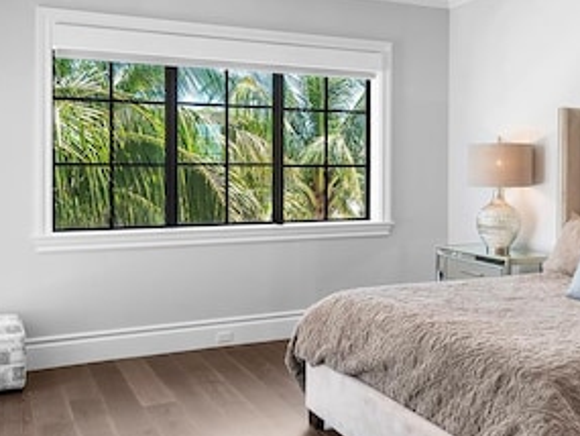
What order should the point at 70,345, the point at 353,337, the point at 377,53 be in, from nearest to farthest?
the point at 353,337, the point at 70,345, the point at 377,53

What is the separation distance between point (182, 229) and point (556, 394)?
9.51 feet

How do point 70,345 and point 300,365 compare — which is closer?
point 300,365

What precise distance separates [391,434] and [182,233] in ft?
7.46

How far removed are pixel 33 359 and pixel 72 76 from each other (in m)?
1.77

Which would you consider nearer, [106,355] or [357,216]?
[106,355]

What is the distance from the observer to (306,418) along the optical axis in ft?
11.4

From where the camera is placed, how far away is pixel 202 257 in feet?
15.2

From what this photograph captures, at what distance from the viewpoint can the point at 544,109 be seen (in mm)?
4504

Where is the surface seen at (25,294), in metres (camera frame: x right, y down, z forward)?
(-1.59, 0.45, 4.13)

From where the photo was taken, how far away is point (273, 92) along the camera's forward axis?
4.91m

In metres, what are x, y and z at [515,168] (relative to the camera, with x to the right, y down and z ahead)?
(1.47, -0.33, 4.45)

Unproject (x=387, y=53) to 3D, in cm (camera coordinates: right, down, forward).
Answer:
(74, -124, 509)

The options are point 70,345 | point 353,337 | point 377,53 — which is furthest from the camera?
point 377,53

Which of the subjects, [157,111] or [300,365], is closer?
[300,365]

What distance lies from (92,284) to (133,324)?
384 mm

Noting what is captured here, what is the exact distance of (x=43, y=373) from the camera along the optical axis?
410 cm

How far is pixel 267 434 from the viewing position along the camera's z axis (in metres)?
3.28

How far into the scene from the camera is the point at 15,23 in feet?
13.0

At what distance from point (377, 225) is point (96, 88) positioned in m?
2.26

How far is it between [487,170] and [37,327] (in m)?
3.01

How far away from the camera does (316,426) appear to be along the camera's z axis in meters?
3.36

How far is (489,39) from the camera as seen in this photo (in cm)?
495
